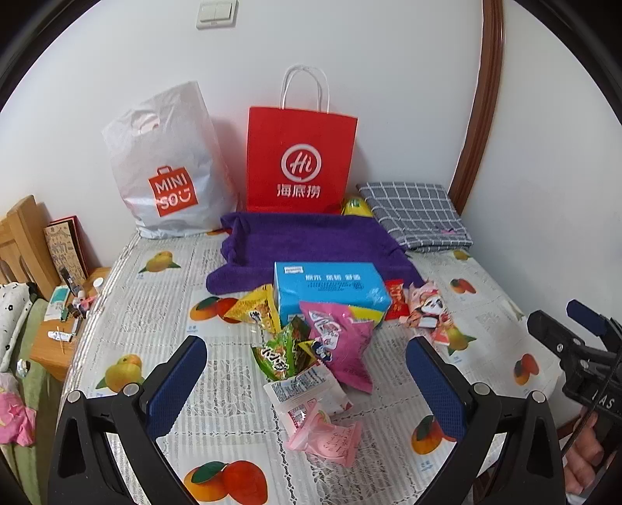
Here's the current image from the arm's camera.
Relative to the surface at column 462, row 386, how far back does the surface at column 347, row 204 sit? That's about 523 millimetres.
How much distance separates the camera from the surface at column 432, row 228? About 590 millimetres.
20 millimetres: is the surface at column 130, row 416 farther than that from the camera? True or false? true
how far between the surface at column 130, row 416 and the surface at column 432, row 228 roughly 694 millimetres
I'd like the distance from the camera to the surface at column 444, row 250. 569 millimetres.
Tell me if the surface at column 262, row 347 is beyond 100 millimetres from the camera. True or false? true
